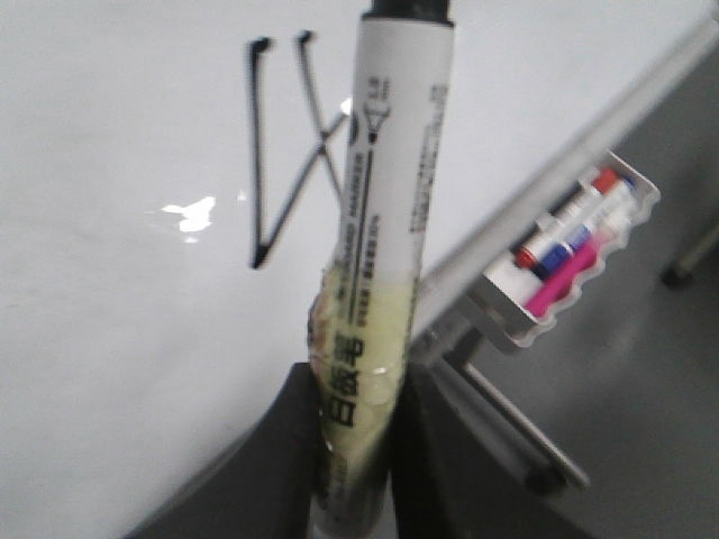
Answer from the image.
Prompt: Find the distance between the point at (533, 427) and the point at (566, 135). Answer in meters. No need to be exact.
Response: 0.90m

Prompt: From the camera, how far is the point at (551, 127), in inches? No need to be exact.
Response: 11in

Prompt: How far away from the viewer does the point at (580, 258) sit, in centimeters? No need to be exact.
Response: 47cm

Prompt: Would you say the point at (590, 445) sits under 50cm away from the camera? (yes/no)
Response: No

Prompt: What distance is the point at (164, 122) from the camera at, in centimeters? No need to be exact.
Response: 18cm

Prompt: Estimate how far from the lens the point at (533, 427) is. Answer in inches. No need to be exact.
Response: 42in

